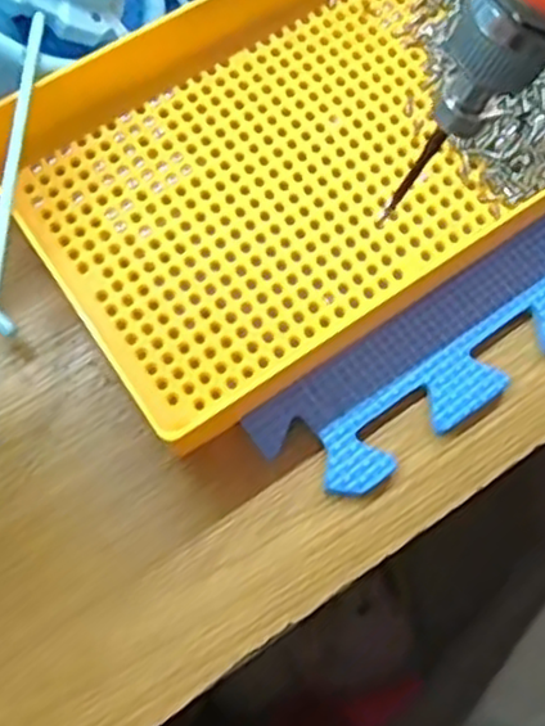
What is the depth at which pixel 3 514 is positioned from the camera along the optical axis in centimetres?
31.2

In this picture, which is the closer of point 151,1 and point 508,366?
point 508,366

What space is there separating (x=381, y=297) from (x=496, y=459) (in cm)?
7.5

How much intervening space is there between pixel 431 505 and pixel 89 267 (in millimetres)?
156

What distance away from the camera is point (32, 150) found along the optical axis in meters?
0.339

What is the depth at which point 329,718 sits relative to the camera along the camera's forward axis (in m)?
0.777

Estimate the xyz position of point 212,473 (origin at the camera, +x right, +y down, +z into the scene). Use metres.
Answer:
(-0.022, 0.040, 0.317)

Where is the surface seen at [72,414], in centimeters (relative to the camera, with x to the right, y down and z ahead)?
(-7.6, 1.9, 32.5)

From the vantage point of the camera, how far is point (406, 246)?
1.081 ft

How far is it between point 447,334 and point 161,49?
6.38 inches

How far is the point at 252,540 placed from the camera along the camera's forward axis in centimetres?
30.9

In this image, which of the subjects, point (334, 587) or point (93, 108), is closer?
point (334, 587)

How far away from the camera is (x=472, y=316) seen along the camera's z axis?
0.333m

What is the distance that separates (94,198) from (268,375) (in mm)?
100

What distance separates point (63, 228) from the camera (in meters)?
0.330

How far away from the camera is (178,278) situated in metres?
0.323

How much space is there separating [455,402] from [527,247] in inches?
2.90

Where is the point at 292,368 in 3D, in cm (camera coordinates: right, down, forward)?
(0.7, 0.2, 31.6)

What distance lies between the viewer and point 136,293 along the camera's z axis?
321 mm

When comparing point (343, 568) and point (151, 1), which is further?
point (151, 1)
